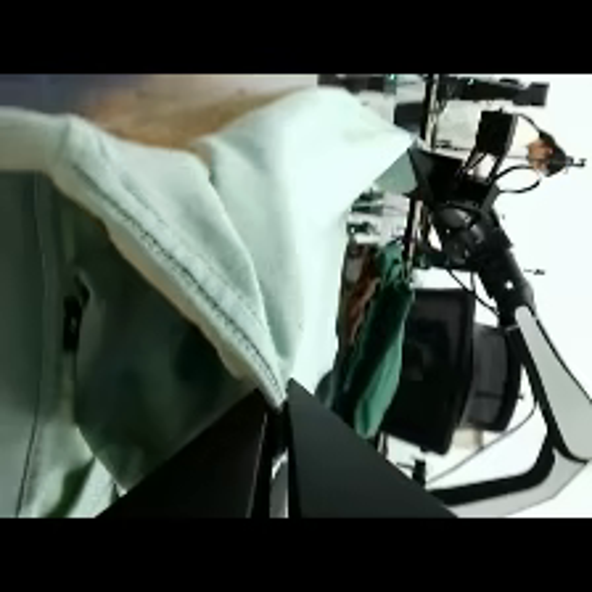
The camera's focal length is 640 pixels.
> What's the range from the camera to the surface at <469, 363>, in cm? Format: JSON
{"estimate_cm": 179.7}
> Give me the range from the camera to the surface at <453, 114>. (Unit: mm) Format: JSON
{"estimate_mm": 2533}
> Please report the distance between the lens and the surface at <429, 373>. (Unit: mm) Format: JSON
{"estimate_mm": 1869}
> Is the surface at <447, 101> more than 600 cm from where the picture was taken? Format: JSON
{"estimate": false}
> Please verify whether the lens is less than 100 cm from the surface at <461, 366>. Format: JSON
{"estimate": false}
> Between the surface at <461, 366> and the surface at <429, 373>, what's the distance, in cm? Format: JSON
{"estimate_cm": 10.0}
